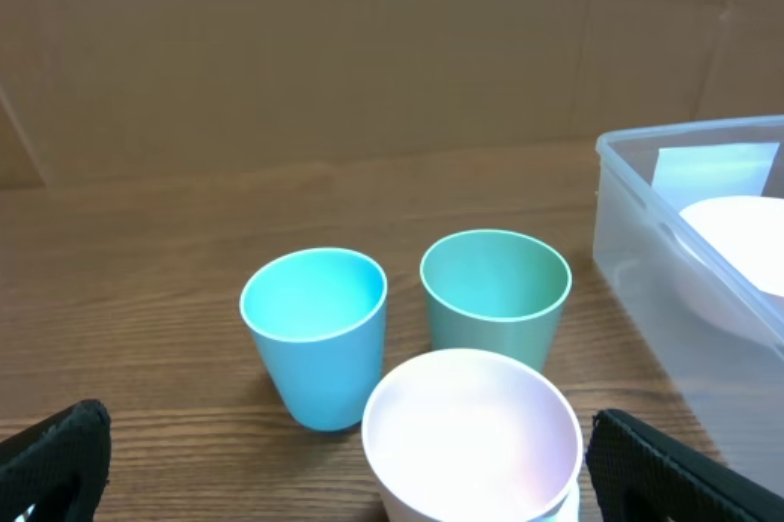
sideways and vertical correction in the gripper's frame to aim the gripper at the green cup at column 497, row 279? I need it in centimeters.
It's 8.6 cm to the right and 7.1 cm down in the gripper's frame.
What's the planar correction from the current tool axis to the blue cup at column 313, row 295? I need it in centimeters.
In gripper coordinates, pointing the fingers straight at the blue cup at column 313, row 295 calls for a shift of 2.4 cm to the left and 7.8 cm down.
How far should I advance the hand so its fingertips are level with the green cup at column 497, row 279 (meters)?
Still 0.186 m.
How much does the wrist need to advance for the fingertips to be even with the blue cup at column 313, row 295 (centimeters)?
Around 17.9 cm forward.
